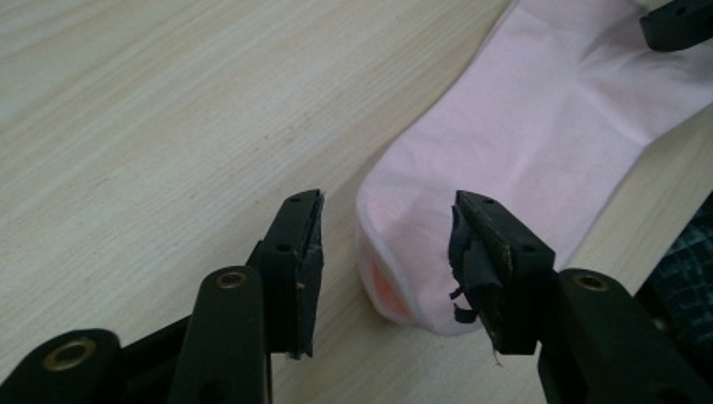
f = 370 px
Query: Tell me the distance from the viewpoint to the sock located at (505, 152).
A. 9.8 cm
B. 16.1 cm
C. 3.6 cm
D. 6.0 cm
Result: B
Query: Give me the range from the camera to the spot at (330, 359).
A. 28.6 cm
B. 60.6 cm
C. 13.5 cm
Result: C
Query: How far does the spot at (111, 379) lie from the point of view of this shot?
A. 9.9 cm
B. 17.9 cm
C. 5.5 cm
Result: C
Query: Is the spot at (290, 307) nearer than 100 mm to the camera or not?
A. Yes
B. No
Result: A
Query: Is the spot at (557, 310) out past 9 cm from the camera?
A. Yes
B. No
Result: B
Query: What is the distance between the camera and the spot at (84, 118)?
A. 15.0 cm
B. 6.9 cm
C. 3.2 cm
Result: A
